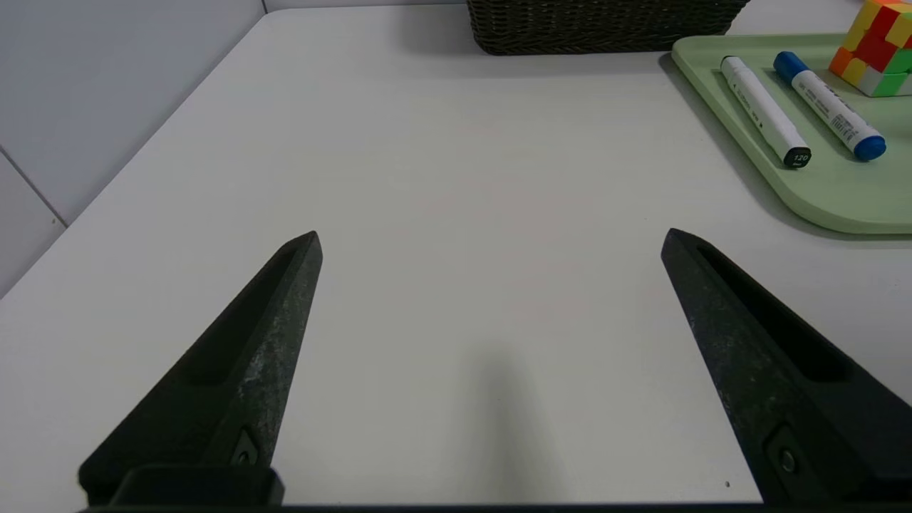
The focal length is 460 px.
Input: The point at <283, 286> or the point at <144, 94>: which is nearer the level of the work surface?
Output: the point at <144, 94>
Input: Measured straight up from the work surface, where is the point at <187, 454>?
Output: around 0.123 m
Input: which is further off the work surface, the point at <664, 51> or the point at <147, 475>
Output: the point at <147, 475>
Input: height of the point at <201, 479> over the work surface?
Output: around 0.126 m
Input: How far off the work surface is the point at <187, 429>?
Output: around 0.123 m
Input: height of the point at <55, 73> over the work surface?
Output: around 0.071 m
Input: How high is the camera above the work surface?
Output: around 0.185 m
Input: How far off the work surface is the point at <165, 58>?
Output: around 0.033 m
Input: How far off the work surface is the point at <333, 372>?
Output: around 0.000 m
